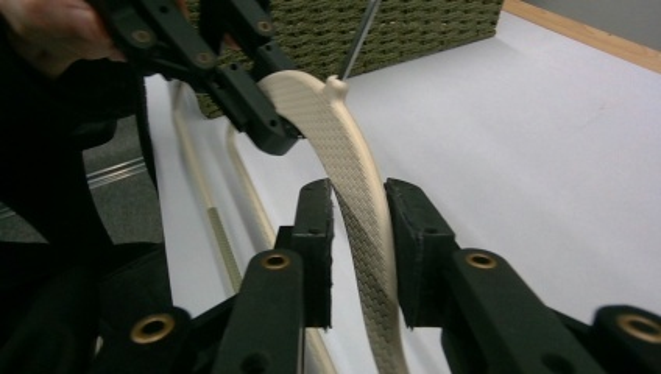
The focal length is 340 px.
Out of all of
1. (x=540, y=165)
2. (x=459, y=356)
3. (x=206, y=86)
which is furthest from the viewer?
(x=540, y=165)

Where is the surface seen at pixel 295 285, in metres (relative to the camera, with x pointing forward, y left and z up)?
(0.062, 0.006, -0.018)

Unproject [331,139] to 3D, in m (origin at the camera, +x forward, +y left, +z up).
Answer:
(0.095, 0.000, 0.013)

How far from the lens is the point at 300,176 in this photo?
28.2cm

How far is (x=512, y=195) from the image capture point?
251mm

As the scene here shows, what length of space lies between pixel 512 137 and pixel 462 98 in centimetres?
7.0

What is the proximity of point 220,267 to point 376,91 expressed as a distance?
24.0 centimetres

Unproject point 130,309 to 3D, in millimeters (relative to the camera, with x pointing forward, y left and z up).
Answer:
(324, 192, -118)

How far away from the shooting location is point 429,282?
0.076m

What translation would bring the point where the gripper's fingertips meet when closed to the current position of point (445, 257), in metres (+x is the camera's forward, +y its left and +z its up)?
(-0.038, -0.016, -0.009)

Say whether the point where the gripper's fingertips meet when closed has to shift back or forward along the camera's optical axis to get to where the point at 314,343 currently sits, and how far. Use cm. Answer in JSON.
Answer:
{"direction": "forward", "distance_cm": 7.6}

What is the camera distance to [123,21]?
0.128m

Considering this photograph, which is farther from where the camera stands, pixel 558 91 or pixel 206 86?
pixel 558 91

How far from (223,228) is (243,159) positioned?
75mm

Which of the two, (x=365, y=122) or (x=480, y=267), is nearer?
(x=480, y=267)

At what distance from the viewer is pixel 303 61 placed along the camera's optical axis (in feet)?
1.146

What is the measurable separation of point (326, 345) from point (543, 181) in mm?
202

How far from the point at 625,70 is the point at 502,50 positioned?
0.122 metres

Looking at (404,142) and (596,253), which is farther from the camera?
(404,142)

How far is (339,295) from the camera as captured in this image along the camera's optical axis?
8.20 inches

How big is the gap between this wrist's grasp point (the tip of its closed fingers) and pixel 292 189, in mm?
165

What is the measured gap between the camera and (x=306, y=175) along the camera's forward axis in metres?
0.282

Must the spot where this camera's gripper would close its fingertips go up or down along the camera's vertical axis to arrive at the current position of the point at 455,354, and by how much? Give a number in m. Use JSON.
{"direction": "down", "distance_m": 0.026}

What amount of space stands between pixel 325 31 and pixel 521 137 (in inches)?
8.27

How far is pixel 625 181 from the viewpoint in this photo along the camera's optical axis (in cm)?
25.2

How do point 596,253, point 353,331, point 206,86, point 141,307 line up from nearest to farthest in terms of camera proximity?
point 206,86
point 353,331
point 596,253
point 141,307

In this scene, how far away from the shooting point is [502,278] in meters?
0.064
